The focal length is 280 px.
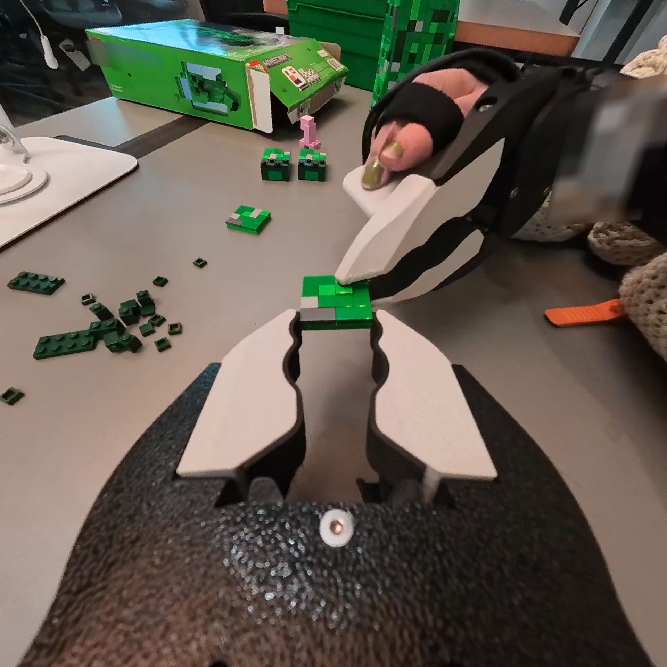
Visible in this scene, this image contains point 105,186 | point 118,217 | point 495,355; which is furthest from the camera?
point 105,186

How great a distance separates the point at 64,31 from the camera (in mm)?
2222

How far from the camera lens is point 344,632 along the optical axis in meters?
0.04

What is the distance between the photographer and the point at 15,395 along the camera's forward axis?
0.520 feet

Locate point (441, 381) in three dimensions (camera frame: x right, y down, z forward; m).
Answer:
(0.033, 0.015, 0.087)

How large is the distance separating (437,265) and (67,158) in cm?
43.3

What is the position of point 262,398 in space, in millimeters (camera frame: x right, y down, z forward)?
(-20, 19, 80)

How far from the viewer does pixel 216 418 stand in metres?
0.07

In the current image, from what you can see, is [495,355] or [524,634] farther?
[495,355]

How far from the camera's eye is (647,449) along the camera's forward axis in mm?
168

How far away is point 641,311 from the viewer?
0.19 meters

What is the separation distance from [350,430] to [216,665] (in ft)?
0.42

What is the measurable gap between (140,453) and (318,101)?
0.54 meters

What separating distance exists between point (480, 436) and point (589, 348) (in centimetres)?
21.1

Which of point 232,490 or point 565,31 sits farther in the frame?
point 565,31

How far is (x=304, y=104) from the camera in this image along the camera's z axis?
1.325ft

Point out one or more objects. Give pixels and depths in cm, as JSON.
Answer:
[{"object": "flat green plate assembly", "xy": [346, 307], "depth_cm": 12.6}, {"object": "open green box", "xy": [202, 72], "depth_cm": 37.9}, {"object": "grey table", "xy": [180, 259], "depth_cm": 24.0}]

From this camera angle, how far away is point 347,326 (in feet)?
0.41
